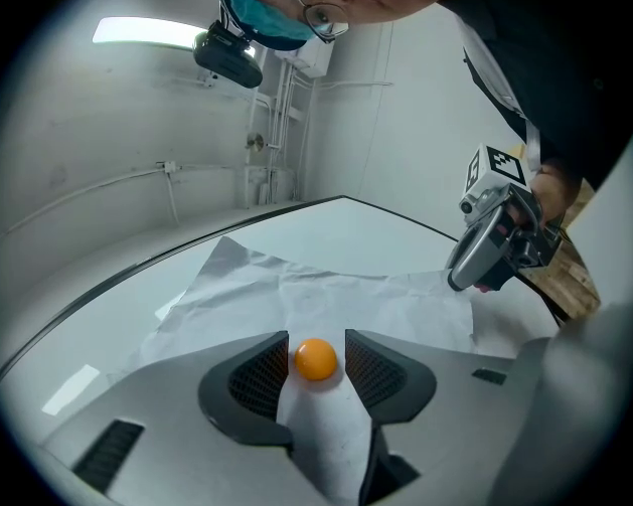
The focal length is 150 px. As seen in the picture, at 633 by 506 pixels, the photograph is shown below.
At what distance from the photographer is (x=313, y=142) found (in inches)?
79.19

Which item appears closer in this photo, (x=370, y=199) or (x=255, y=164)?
(x=255, y=164)

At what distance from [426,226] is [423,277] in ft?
1.139

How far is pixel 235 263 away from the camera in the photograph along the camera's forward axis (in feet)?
0.536

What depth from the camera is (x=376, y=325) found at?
0.125 metres

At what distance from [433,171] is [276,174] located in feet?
6.376

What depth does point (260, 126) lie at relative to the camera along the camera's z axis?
1.398m

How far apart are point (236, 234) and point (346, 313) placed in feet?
0.663

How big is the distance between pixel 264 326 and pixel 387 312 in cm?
11.6

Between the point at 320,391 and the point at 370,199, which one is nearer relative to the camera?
the point at 320,391

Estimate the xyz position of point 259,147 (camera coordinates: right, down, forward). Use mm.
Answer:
(-562, -1046, 1273)

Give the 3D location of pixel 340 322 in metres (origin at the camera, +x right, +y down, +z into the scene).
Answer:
(0.021, 0.061, 0.125)

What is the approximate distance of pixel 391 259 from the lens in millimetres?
232

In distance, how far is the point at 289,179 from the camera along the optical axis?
2.112m

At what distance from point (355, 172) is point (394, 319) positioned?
7.077 ft

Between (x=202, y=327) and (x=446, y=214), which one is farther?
(x=446, y=214)

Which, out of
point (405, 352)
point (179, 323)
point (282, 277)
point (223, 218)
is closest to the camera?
point (405, 352)

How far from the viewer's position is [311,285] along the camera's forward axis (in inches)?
6.26

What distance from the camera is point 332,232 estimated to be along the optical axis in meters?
0.282

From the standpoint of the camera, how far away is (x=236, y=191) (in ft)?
5.055

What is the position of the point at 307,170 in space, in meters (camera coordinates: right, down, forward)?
(-0.141, -1.303, 2.224)

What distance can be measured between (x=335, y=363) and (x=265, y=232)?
21.5 centimetres

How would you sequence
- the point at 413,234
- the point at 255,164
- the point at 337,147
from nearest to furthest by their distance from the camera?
the point at 413,234 < the point at 255,164 < the point at 337,147
